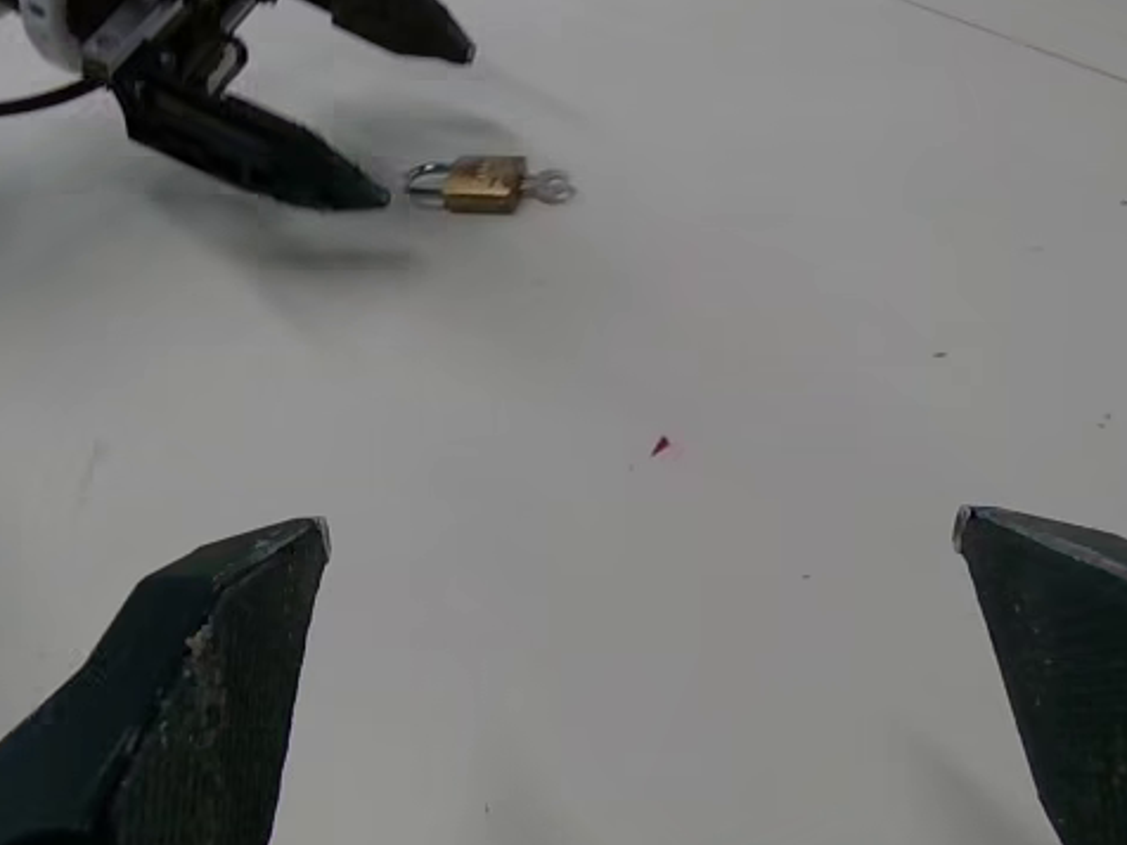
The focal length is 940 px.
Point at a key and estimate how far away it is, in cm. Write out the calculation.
Position in the image: (479, 185)
Edges: (406, 185), (571, 185)
Apparent size = 571 − 406 = 165 px
Physical size ≈ 5.4 cm
Distance from the camera = focal length × physical size ÷ apparent size = 940 × 5.4 ÷ 165 = 30.8 cm
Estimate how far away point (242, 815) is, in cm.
7.7
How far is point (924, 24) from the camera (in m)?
0.340
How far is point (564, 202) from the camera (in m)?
0.293
